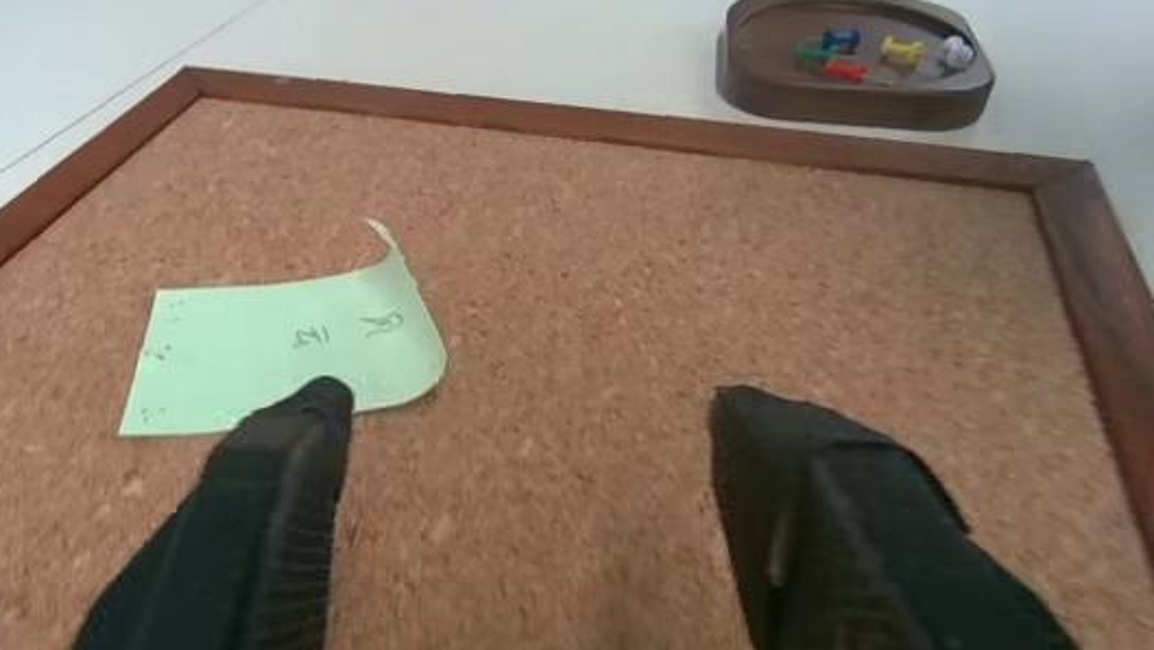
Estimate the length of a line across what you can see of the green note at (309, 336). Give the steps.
Actual size: about 6.8 cm
Endpoints: (129, 396), (419, 301)
Size in the image = sqrt((419 - 129)^2 + (396 - 301)^2) = 305 px
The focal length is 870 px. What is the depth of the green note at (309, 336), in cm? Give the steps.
Distance from the camera = focal length * actual size / size in the image = 870 * 6.8 / 305 = 19.4 cm
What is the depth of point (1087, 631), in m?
0.135
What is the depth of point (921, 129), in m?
0.286
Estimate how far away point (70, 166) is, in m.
0.263
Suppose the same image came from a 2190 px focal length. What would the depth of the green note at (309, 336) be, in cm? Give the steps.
Distance from the camera = focal length * actual size / size in the image = 2190 * 6.8 / 305 = 48.8 cm
